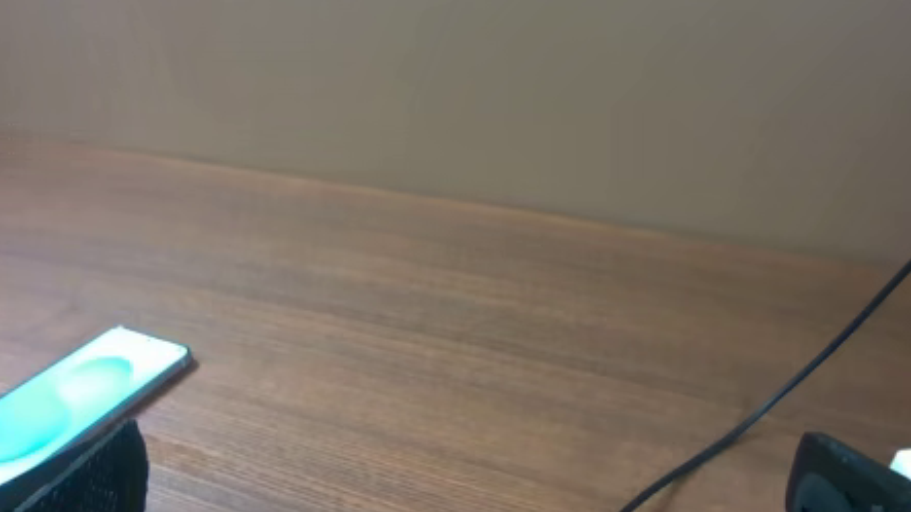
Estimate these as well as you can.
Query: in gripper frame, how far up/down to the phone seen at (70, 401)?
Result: Down by 0.174 meters.
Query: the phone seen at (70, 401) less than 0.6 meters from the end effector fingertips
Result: Yes.
